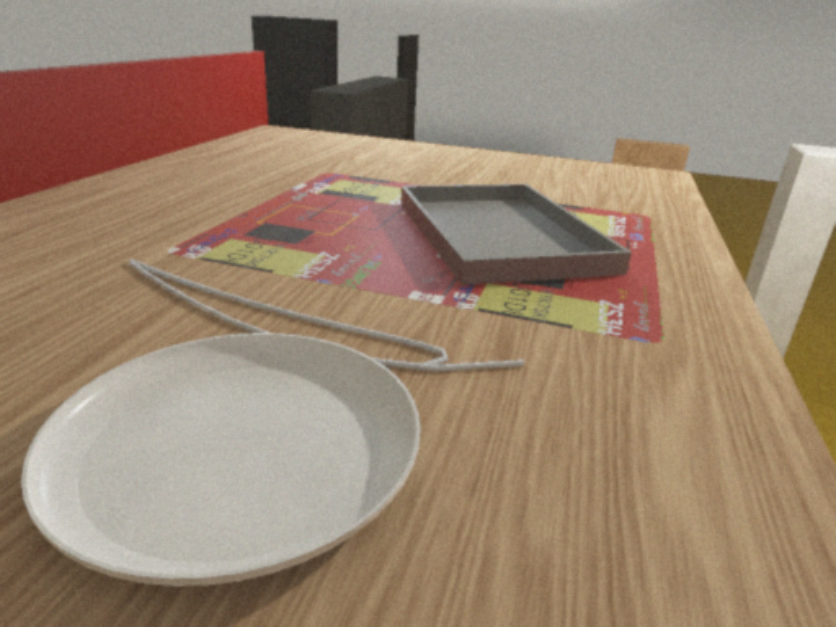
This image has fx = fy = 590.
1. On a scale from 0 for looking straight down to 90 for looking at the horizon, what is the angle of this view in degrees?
63 deg.
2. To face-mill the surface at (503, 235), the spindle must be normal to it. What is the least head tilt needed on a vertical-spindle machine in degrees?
0 deg.
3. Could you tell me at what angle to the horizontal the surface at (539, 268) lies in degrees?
90 deg.
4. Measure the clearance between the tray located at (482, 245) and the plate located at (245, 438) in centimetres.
16.0cm.
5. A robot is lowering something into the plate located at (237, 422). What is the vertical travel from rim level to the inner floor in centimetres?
1.4cm.
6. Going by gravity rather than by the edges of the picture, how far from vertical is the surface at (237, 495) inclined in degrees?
90 deg.
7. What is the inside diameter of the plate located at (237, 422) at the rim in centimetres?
17.9cm.
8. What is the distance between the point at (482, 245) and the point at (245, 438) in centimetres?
33.6cm.
